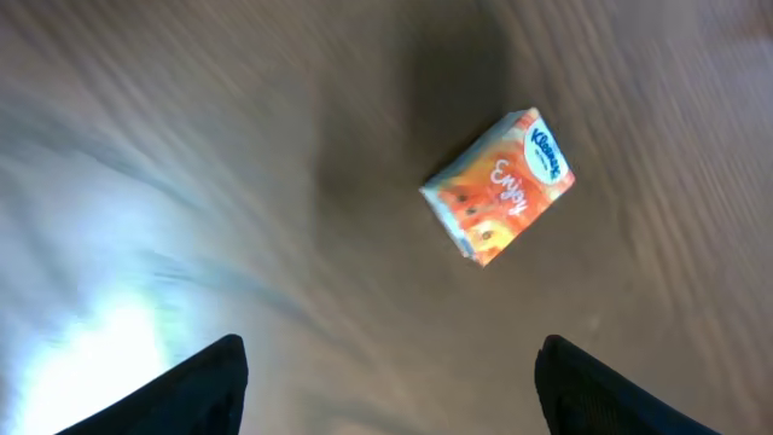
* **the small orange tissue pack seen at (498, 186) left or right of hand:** right
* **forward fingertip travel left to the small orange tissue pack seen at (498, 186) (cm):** 11.5
